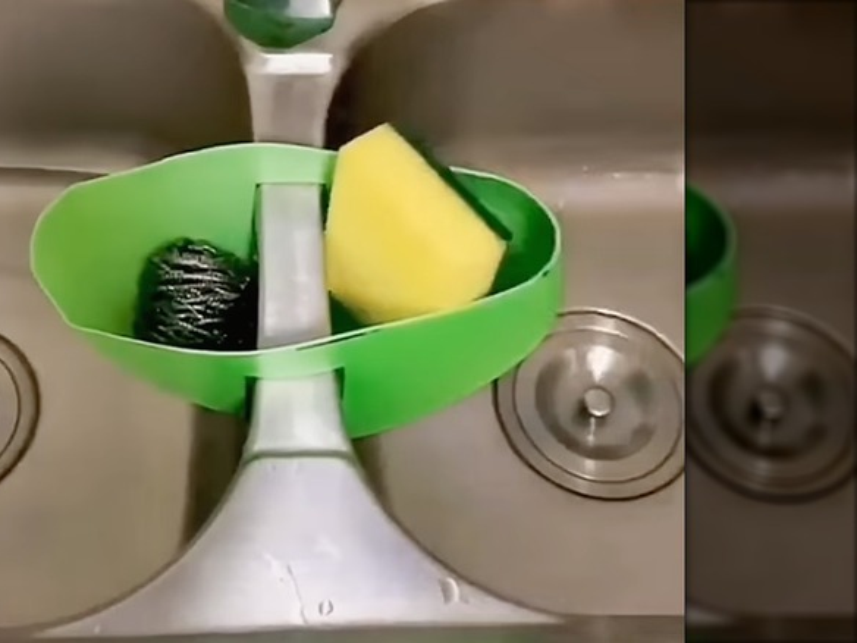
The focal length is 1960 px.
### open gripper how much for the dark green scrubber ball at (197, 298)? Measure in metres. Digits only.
0.058

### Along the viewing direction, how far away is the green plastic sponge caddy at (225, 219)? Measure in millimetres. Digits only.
968

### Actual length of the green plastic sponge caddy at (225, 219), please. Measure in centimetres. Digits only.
25.5

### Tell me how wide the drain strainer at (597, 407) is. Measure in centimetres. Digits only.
9.8

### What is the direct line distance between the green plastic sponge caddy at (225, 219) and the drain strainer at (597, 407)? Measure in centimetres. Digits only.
22.2

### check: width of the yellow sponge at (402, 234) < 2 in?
No

